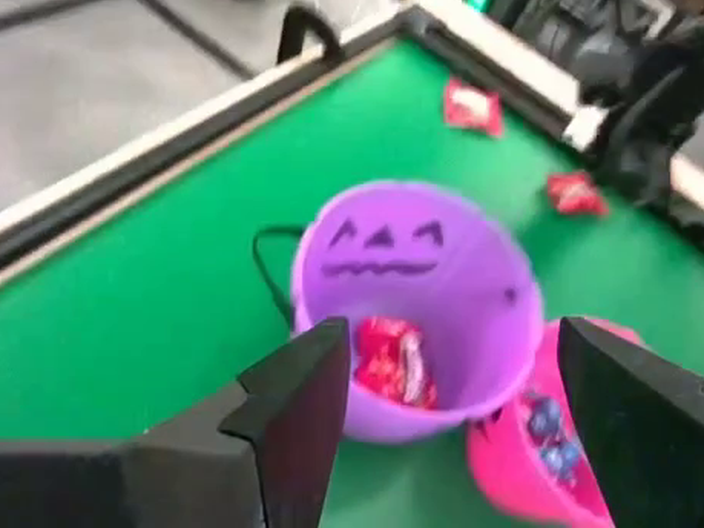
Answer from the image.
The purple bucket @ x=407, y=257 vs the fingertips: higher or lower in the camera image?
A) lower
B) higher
B
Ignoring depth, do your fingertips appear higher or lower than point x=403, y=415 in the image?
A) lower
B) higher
B
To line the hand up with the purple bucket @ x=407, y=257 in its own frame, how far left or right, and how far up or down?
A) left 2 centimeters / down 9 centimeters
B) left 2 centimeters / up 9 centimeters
A
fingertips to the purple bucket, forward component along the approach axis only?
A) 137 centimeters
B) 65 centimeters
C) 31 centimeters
C
